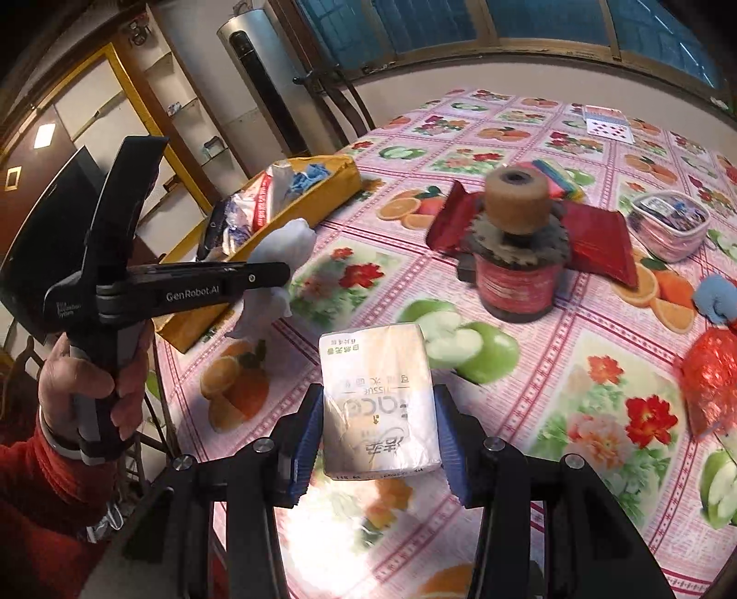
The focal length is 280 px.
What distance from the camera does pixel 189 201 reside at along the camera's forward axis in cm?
163.9

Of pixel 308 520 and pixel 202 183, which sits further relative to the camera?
pixel 202 183

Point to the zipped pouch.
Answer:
[670,226]

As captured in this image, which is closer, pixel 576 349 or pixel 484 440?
pixel 484 440

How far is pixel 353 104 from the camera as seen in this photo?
133.8cm

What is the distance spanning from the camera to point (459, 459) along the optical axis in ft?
0.232

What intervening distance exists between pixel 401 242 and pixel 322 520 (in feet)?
0.753

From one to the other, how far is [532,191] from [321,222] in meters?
0.276

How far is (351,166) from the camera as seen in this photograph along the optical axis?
32.5 centimetres

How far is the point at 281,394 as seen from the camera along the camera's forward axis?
190 mm

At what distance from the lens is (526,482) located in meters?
0.056

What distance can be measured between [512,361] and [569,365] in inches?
1.42

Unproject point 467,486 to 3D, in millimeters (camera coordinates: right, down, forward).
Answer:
(24, 44, 62)

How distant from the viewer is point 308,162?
40.1 centimetres

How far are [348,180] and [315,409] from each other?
306mm

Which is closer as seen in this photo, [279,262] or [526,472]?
[526,472]

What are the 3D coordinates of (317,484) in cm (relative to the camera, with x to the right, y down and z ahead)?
(-3.4, 9.6, 14.1)

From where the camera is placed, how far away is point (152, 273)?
0.108 m
